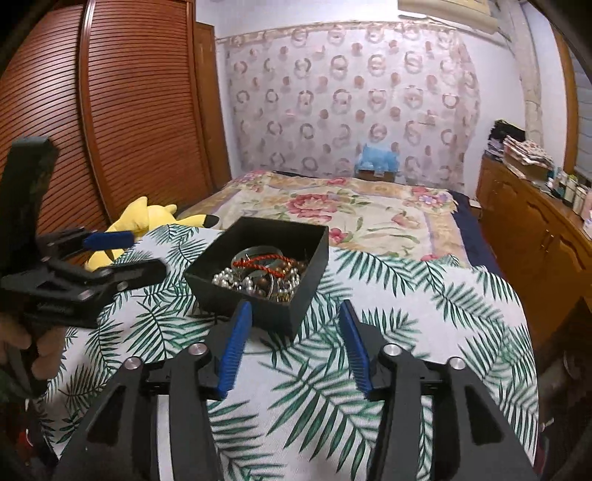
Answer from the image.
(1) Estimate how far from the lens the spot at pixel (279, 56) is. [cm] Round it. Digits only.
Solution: 150
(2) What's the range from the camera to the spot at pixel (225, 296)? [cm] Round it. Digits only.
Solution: 21
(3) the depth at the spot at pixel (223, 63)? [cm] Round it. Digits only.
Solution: 163
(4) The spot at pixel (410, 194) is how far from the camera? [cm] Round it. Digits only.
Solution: 114
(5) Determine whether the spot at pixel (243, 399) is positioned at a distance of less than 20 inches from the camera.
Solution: yes
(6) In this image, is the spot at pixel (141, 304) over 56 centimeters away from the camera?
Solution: no
